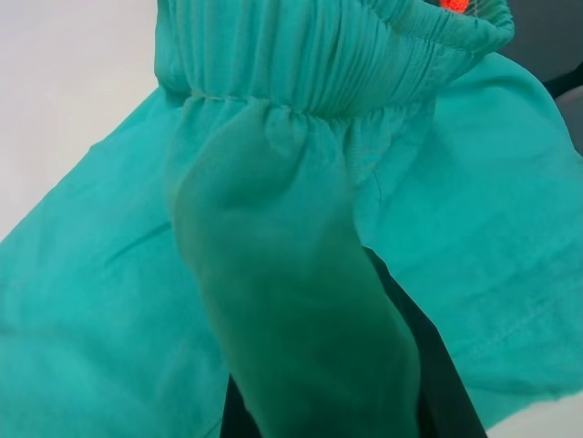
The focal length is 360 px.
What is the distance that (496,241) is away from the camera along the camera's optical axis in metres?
0.13

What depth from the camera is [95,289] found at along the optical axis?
0.397 ft

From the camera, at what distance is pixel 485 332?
0.391ft

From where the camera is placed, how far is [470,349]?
0.12 meters

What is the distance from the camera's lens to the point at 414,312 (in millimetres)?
71

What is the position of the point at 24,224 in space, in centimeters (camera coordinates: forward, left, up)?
(13.5, 10.2, -0.1)

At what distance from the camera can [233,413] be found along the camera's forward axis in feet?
0.21

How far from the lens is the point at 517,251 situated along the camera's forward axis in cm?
12.5

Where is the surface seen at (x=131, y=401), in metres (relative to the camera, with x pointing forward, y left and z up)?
(0.110, 0.050, -0.056)

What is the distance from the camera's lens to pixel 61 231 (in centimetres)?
13.0

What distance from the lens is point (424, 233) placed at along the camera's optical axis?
4.93 inches
